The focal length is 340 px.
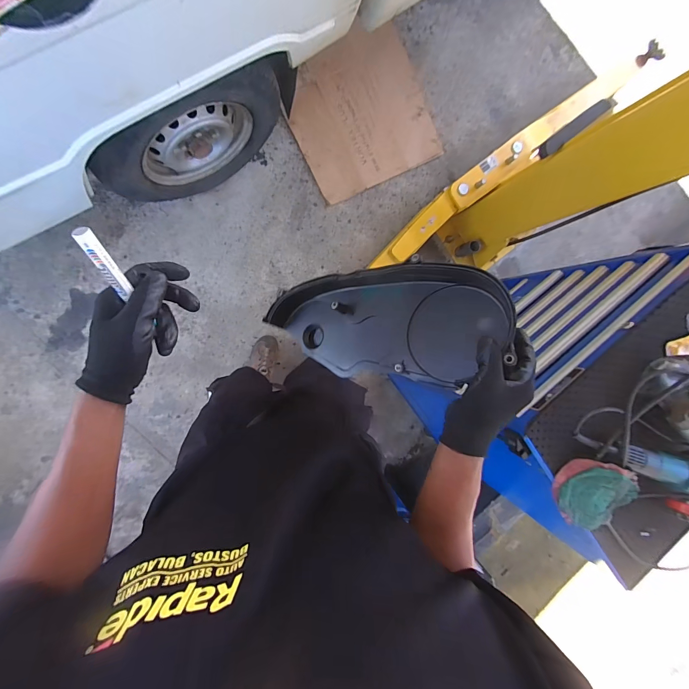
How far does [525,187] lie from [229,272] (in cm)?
119.4

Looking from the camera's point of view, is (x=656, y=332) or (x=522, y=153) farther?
(x=522, y=153)

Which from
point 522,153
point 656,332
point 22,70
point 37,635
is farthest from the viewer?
point 522,153

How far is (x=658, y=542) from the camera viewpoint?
737mm

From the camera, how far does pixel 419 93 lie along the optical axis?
146.4cm

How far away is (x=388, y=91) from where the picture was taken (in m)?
1.451

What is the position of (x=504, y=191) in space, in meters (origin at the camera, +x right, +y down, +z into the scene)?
(0.626, -0.599, 1.319)

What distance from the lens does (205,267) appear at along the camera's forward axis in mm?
1371

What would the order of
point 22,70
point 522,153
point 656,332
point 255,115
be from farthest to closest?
point 522,153, point 255,115, point 656,332, point 22,70

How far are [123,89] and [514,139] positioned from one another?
4.513ft

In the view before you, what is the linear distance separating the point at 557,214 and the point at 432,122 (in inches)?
27.70

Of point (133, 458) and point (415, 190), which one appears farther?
point (415, 190)

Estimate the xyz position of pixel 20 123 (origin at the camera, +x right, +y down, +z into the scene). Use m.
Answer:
(-0.549, -0.374, 0.569)

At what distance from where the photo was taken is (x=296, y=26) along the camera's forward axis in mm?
712

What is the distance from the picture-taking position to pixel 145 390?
1.340 meters

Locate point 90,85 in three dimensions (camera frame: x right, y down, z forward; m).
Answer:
(-0.443, -0.452, 0.586)

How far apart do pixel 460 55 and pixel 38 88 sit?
1.702 m

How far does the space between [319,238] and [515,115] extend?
106.6cm

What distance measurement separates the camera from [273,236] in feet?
4.652

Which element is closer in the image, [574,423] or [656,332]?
[574,423]

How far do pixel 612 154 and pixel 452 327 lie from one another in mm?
925

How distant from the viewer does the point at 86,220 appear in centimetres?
122.3

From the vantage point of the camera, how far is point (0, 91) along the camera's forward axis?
19.86 inches
